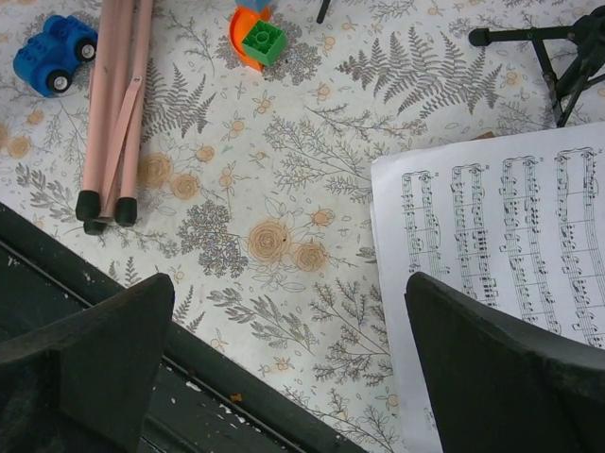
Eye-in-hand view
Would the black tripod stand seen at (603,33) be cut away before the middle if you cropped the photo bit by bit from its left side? No.
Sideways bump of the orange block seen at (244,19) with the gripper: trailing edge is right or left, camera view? Right.
